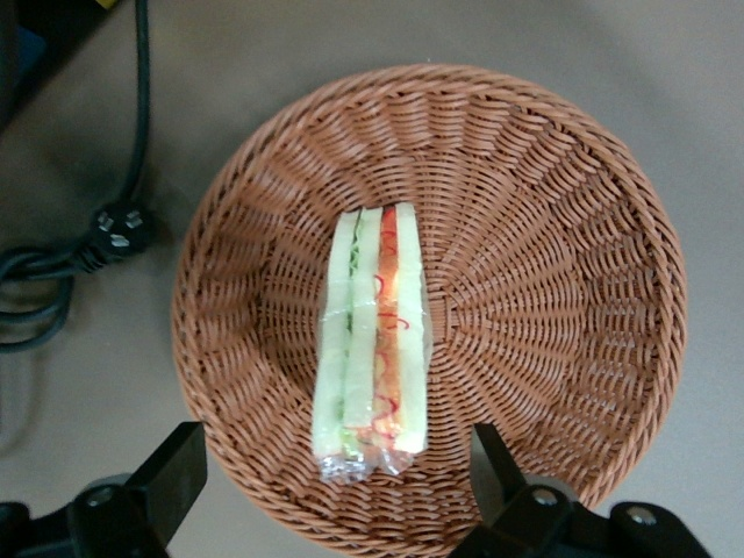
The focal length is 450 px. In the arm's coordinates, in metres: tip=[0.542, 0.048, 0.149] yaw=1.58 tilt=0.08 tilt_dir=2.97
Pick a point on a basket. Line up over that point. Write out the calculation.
Basket: at (558, 292)
Going straight down, the gripper lands at: (345, 399)
Error right in the picture ≈ 0.134 m
Error up in the picture ≈ 0.035 m
Picture right, in the arm's axes = (cos(yaw), sin(yaw)) = (cos(1.58), sin(1.58)) = (-0.009, 1.000)
Picture up, in the arm's axes = (-sin(yaw), cos(yaw)) = (-1.000, -0.009)
Move = error right × picture right + error up × picture up = 0.134 × (-0.009, 1.000) + 0.035 × (-1.000, -0.009) = (-0.036, 0.134) m
Target = tip + move = (0.542, 0.048) + (-0.036, 0.134) = (0.506, 0.182) m
Distance to move = √((-0.036)² + 0.134²) = 0.139 m
Lined up to begin with (within 0.02 m)? 0.139 ≥ 0.02, so no
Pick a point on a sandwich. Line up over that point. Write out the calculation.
Sandwich: at (372, 337)
Going straight down, the gripper lands at: (345, 399)
Error right in the picture ≈ 0.012 m
Error up in the picture ≈ 0.023 m
Picture right, in the arm's axes = (cos(yaw), sin(yaw)) = (cos(1.58), sin(1.58)) = (-0.009, 1.000)
Picture up, in the arm's axes = (-sin(yaw), cos(yaw)) = (-1.000, -0.009)
Move = error right × picture right + error up × picture up = 0.012 × (-0.009, 1.000) + 0.023 × (-1.000, -0.009) = (-0.023, 0.012) m
Target = tip + move = (0.542, 0.048) + (-0.023, 0.012) = (0.519, 0.060) m
Distance to move = √((-0.023)² + 0.012²) = 0.026 m
Lined up to begin with (within 0.02 m)? 0.026 ≥ 0.02, so no
